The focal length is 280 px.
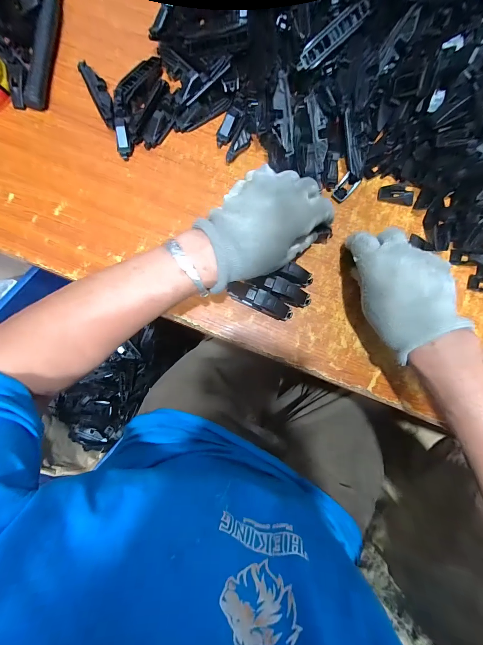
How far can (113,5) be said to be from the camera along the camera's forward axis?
38.1cm

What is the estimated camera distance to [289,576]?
207 millimetres

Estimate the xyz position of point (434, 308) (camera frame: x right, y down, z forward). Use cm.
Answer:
(16.5, -1.0, 24.8)

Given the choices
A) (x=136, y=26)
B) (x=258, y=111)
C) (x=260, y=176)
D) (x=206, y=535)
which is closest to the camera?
(x=206, y=535)

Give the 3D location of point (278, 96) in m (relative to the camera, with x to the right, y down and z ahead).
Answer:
(0.038, -0.239, 0.318)

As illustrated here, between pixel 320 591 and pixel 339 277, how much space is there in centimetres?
29.4

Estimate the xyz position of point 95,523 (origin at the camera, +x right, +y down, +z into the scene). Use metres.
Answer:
(-0.098, 0.135, 0.174)

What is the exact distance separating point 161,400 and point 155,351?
0.316 m

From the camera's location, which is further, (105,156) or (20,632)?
(105,156)

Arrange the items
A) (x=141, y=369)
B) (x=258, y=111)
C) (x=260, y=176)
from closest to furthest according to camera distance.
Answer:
(x=260, y=176), (x=258, y=111), (x=141, y=369)

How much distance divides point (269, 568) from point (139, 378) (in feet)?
1.807

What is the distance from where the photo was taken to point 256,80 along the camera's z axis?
331 millimetres

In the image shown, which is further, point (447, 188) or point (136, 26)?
point (136, 26)

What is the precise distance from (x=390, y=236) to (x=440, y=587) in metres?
0.404

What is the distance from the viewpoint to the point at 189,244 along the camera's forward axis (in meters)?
0.255

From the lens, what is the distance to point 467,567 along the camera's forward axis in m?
0.303

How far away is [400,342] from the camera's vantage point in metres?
0.256

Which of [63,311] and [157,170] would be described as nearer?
[63,311]

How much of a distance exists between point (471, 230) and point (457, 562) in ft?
1.246

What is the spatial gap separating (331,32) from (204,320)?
0.325 meters

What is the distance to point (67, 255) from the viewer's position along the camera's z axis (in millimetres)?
321

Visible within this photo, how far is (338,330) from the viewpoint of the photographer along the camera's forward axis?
1.081ft

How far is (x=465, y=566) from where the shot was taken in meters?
0.306
